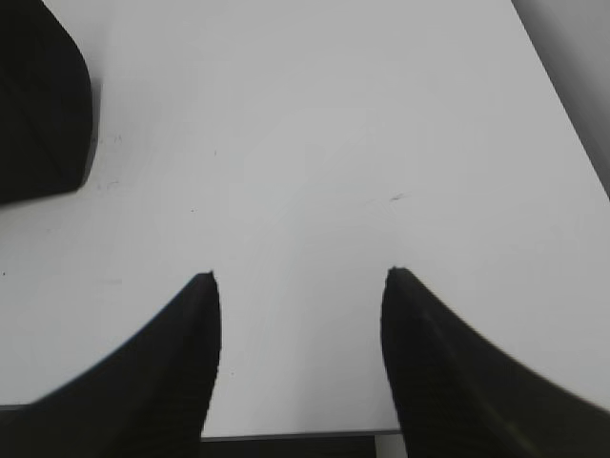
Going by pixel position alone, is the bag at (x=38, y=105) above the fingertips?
yes
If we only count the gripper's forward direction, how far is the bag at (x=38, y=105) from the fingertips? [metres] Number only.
0.264
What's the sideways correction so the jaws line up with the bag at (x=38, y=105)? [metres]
left by 0.195
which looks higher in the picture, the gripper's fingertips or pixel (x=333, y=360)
the gripper's fingertips
